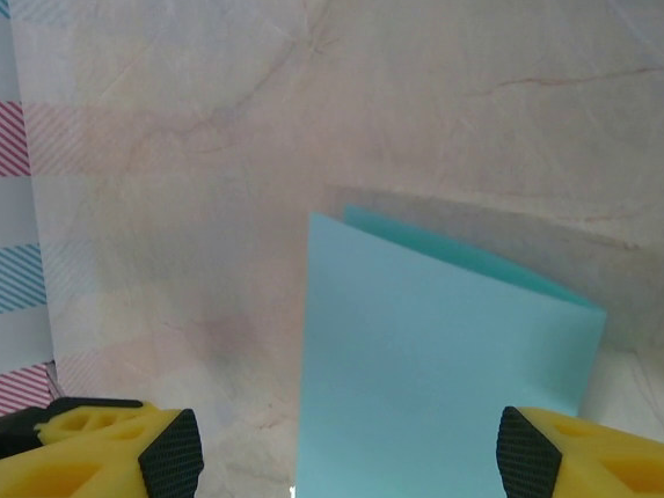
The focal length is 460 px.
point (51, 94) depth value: 41 cm
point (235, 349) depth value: 23 cm
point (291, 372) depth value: 20 cm
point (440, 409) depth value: 13 cm
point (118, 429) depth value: 8 cm
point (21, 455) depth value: 7 cm
